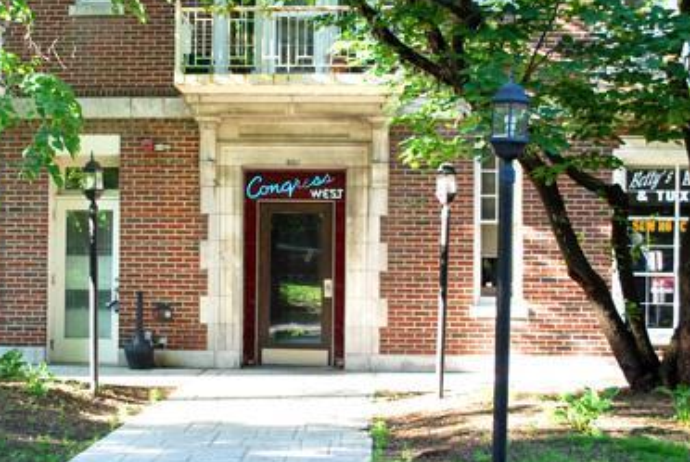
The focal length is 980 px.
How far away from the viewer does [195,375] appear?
510 inches

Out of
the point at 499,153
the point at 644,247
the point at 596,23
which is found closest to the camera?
the point at 499,153

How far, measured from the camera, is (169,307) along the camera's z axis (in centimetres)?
1378

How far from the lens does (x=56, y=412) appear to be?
31.0ft

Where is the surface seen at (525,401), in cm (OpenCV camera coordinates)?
(181, 171, 989)

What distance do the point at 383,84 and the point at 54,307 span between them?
234 inches

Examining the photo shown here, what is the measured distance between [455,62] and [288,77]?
456 centimetres

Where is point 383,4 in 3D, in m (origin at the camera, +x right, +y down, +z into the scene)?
(0.35, -2.12, 9.33)

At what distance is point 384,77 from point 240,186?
11.9 feet

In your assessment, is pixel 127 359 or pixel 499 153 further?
pixel 127 359

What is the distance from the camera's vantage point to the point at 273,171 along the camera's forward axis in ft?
46.6

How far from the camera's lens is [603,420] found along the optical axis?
28.0ft

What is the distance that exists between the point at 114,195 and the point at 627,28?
852 cm

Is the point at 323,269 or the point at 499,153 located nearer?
the point at 499,153

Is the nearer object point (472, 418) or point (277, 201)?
point (472, 418)

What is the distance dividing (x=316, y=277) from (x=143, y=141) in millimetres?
3167

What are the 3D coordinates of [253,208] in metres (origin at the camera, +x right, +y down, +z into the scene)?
(-1.35, -0.33, 14.31)

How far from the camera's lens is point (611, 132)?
8.70m

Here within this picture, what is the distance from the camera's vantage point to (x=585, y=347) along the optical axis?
1365 cm

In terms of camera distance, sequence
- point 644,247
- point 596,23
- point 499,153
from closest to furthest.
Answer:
point 499,153
point 596,23
point 644,247

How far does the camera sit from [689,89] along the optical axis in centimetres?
869

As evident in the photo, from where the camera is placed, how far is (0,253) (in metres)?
13.8

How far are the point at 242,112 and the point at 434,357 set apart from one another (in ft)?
14.3
